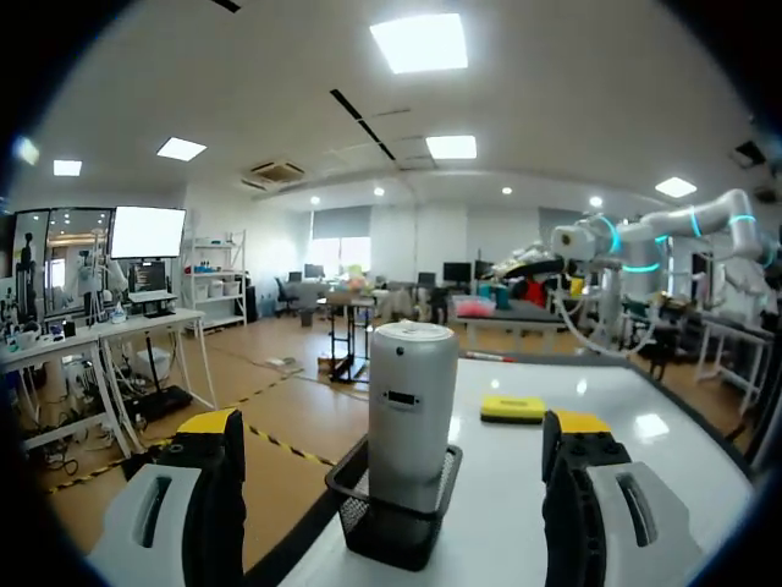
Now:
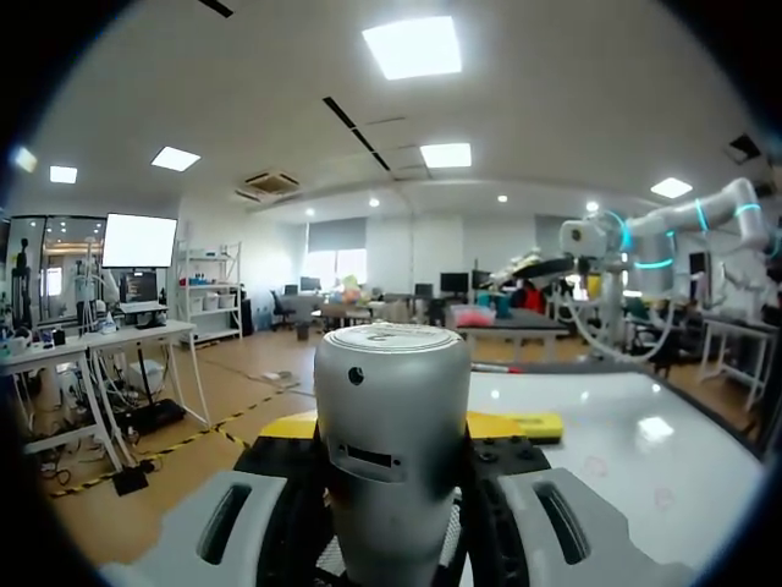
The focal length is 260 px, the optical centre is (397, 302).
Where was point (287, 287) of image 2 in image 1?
[291, 275]
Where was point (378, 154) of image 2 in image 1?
[383, 145]
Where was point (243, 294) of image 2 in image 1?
[248, 281]
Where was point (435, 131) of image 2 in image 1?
[440, 123]
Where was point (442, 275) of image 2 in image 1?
[445, 265]
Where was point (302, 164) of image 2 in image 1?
[308, 154]
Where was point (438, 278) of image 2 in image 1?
[441, 267]
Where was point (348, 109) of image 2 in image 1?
[355, 101]
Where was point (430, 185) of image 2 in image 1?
[435, 175]
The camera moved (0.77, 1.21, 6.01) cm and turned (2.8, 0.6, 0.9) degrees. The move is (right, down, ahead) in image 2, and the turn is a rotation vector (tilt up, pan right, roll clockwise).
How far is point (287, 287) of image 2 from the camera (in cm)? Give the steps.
Same point in image 1: (291, 275)
Lens distortion: small
Corrected for the turn = (291, 275) rotated by (-2.8, -0.6, -0.9) degrees = (288, 289)
Parallax in y = 289 − 287 = 2 px, too small to triangulate
Estimated depth ≈ 573.0 cm
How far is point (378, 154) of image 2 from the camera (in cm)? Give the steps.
Same point in image 1: (383, 145)
Lens distortion: too large to triangulate
Estimated depth ≈ 292.9 cm
